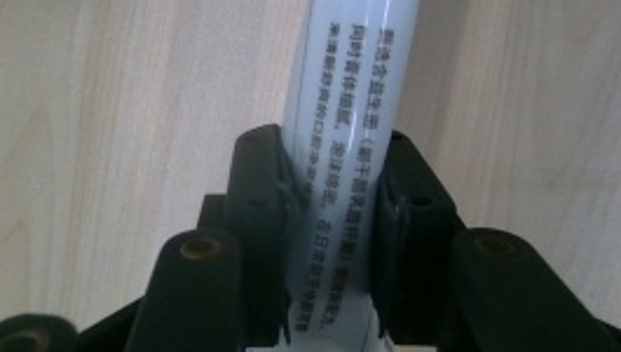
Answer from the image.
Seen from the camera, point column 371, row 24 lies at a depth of 74 mm.
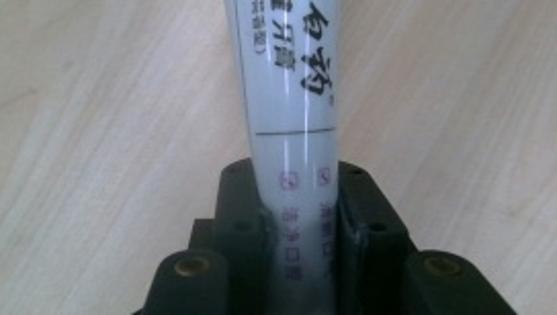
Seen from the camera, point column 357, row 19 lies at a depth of 164 mm.
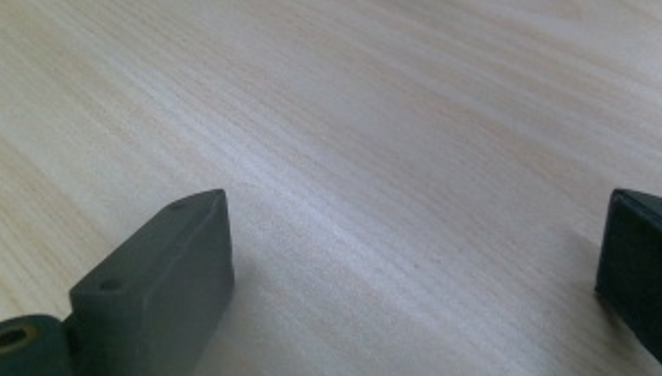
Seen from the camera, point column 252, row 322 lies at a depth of 100 mm.
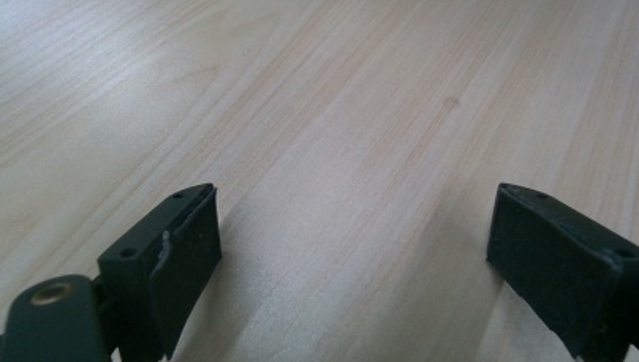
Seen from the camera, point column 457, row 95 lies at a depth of 131 mm.
